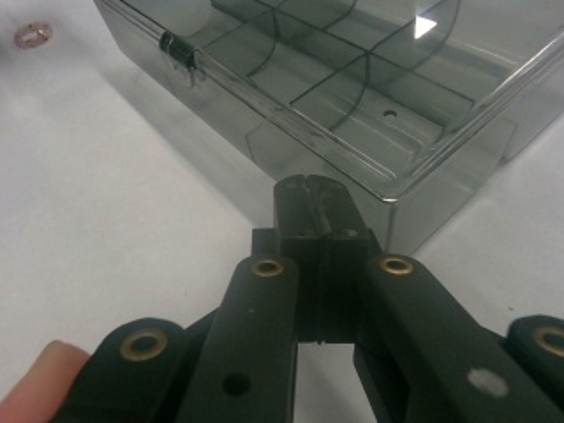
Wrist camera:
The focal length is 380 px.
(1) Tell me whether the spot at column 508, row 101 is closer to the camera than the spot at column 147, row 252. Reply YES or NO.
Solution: YES
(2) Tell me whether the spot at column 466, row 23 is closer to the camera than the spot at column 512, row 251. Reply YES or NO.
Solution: NO
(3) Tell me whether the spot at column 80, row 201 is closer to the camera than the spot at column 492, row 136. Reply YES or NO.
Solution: NO
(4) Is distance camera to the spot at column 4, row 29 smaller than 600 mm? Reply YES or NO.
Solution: YES
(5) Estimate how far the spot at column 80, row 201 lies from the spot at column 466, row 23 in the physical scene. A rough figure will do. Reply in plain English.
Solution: Best guess: 189 mm.
